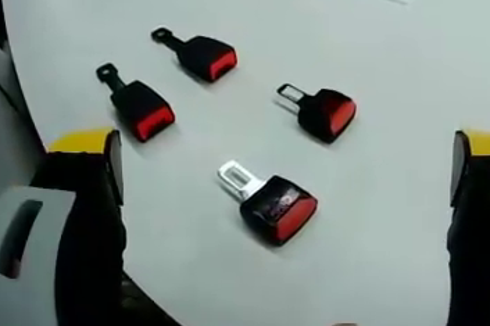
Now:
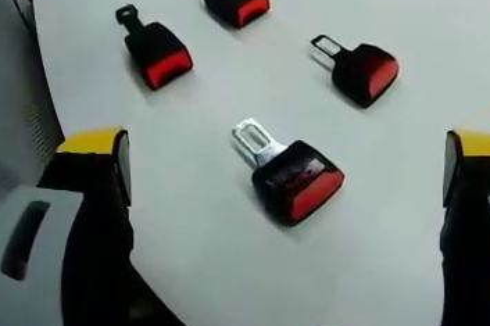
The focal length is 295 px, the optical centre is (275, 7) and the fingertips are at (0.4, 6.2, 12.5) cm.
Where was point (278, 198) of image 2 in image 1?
[264, 225]
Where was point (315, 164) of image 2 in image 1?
[291, 193]
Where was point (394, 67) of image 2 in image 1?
[352, 106]
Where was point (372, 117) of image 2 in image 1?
[337, 151]
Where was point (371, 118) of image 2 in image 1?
[335, 152]
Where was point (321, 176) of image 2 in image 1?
[297, 203]
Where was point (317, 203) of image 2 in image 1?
[297, 226]
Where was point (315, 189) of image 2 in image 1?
[294, 214]
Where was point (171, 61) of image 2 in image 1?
[156, 116]
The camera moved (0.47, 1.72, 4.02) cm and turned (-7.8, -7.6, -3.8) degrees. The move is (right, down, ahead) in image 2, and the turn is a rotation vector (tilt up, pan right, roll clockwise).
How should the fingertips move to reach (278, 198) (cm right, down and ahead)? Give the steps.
In image 1: (264, 225)
Lens distortion: too large to triangulate
Estimated depth ≈ 15.7 cm
Right of the camera ≈ 0.2 cm
Down from the camera ≈ 12.0 cm
From the fingertips = (right, down, depth) - fingertips = (0.2, 12.0, 15.7) - (0.4, 6.2, 12.5) = (-0.2, 5.8, 3.2) cm
Between the fingers? no
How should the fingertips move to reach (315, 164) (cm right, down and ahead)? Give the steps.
In image 1: (291, 193)
Lens distortion: too large to triangulate
Estimated depth ≈ 17.2 cm
Right of the camera ≈ 2.7 cm
Down from the camera ≈ 10.3 cm
From the fingertips = (right, down, depth) - fingertips = (2.7, 10.3, 17.2) - (0.4, 6.2, 12.5) = (2.3, 4.1, 4.7) cm
Between the fingers? no
